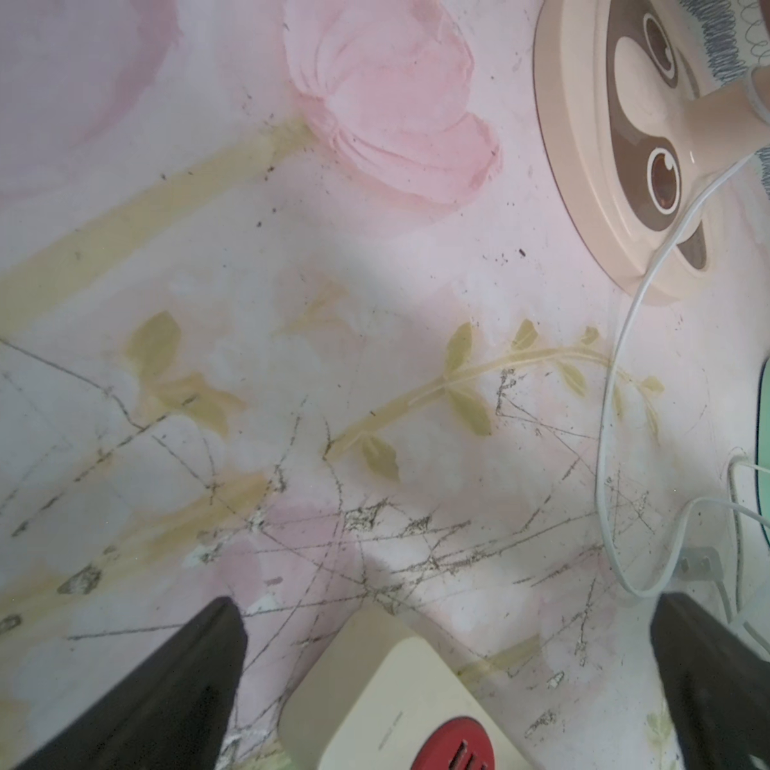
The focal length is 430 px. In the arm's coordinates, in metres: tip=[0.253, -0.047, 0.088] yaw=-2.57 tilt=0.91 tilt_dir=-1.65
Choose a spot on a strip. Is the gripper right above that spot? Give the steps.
Strip: pixel (396, 700)
Going straight down, the gripper lands at: (325, 566)
Gap right in the image ≈ 0.013 m
Gap up in the image ≈ -0.033 m
Image right, in the arm's axes = (cos(yaw), sin(yaw)) = (cos(-2.57), sin(-2.57)) = (-0.841, -0.541)
Image up, in the arm's axes = (-sin(yaw), cos(yaw)) = (0.541, -0.841)
Move = gap right * image right + gap up * image up = 0.013 * (-0.841, -0.541) + (-0.033) * (0.541, -0.841) = (-0.029, 0.021) m
Target = tip + move = (0.253, -0.047) + (-0.029, 0.021) = (0.224, -0.026) m
Length of the move = sqrt((-0.029)^2 + 0.021^2) = 0.036 m
Lined up (within 0.02 m)? 0.036 >= 0.02, so no
